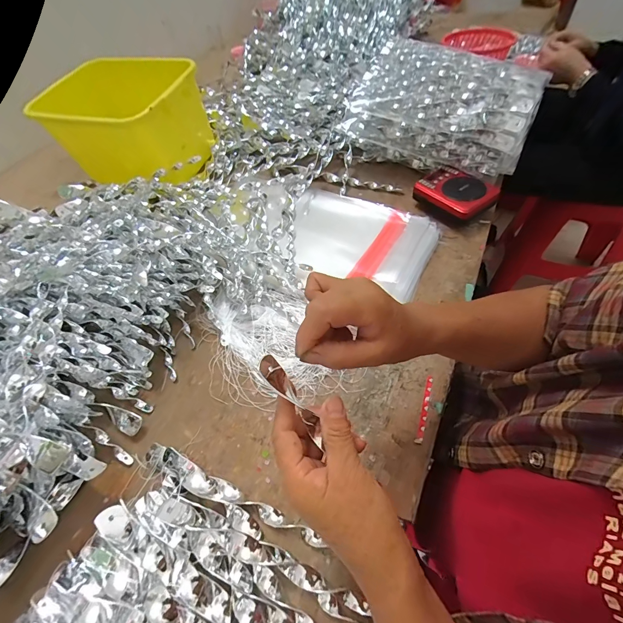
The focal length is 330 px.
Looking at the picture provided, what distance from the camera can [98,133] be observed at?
643 millimetres

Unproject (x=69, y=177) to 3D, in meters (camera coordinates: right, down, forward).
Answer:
(-0.712, -0.392, 0.960)

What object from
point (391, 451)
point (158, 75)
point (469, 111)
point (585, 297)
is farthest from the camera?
point (158, 75)

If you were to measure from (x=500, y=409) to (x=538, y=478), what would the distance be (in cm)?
11.6

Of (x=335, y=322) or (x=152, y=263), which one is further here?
(x=152, y=263)

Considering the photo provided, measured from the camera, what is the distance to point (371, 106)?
62.9 centimetres

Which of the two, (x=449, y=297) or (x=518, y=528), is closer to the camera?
(x=518, y=528)

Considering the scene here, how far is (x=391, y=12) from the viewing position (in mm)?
1013

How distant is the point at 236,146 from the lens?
79.9cm

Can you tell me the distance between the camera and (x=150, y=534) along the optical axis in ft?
1.012

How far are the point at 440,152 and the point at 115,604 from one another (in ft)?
2.530

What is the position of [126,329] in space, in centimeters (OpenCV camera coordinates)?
(-26.7, 2.6, 47.2)

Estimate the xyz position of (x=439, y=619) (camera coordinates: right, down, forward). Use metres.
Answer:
(0.083, 0.201, 0.213)

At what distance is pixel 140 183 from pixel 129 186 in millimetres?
23

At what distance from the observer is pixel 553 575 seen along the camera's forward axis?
0.218 meters

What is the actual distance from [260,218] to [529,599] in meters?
0.586

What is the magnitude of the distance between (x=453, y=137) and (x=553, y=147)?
51.7 cm

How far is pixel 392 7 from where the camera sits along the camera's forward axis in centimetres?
102.1

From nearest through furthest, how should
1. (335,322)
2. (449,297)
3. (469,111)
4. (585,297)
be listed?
1. (335,322)
2. (585,297)
3. (449,297)
4. (469,111)

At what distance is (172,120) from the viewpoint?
0.679 metres

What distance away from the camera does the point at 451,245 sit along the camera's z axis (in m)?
0.559

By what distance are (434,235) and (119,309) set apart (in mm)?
513
